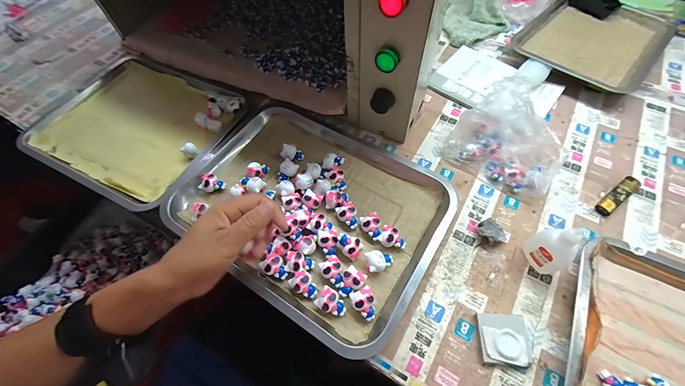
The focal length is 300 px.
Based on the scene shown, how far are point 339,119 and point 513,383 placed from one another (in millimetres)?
415

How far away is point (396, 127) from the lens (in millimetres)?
454

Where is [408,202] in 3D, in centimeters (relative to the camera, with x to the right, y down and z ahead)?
(9.3, 1.3, 41.9)

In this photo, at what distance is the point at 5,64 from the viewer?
622mm

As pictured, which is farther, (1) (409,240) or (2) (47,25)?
(2) (47,25)

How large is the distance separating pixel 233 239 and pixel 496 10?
0.68 meters

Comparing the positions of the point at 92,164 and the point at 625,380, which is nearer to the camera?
the point at 625,380

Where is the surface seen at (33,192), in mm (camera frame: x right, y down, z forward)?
(-835, -1, 807)

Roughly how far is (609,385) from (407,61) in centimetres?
40.5

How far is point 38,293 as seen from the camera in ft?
1.93

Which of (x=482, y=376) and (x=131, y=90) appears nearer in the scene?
(x=482, y=376)

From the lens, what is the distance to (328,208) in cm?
41.1

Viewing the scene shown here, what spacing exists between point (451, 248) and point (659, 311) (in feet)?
0.76

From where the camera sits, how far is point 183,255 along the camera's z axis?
0.27 meters

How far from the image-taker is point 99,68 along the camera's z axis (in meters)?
0.65

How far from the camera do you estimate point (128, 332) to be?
0.28 metres

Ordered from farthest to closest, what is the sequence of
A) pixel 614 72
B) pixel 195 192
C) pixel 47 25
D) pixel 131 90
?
pixel 47 25 → pixel 131 90 → pixel 614 72 → pixel 195 192

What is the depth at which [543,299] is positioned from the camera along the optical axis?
0.35 meters

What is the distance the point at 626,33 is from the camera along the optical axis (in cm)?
58.1

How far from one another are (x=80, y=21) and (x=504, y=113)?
1.05 metres

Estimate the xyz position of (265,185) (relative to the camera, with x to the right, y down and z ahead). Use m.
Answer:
(-0.114, -0.011, 0.442)

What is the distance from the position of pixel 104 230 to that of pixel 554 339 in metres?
0.86

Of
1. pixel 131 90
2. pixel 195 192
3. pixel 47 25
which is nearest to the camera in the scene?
pixel 195 192
